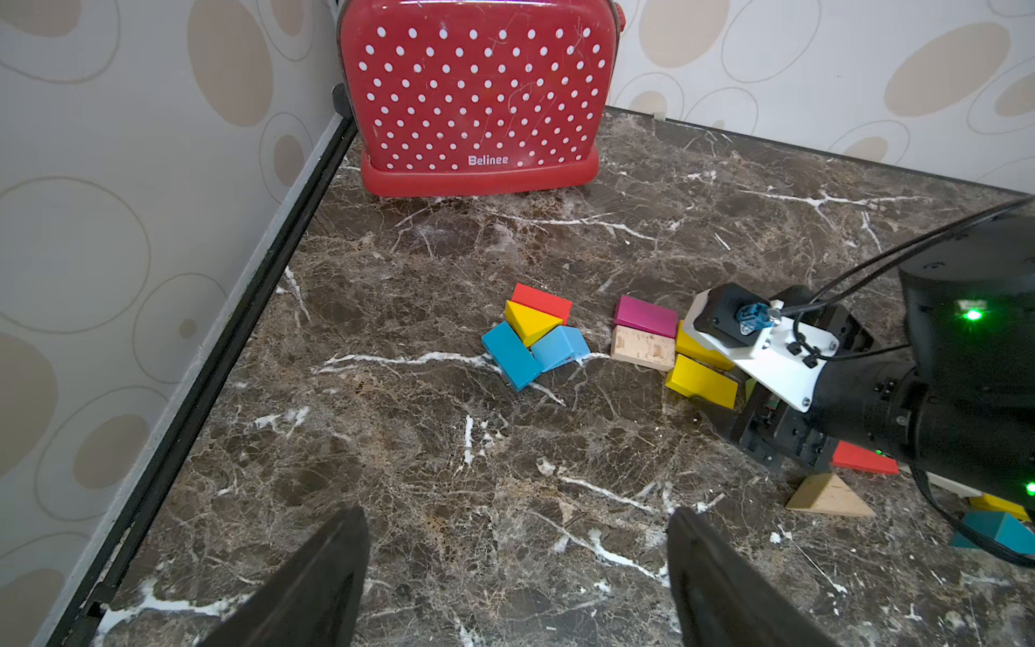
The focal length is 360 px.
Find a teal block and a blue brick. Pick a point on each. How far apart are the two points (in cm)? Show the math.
Teal block: at (501, 340), depth ≈ 34.7 cm
Blue brick: at (562, 346), depth ≈ 34.1 cm
Offset across the image ≈ 5.8 cm
Depth offset = 34.7 − 34.1 = 0.6 cm
Straight-line distance = √(offset across the image² + depth offset²) = √(5.8² + 0.6²) = 5.8 cm
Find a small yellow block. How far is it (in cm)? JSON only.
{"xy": [691, 378], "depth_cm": 34.5}
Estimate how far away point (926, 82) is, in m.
0.467
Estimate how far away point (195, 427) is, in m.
0.325
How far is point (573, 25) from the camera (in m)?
0.300
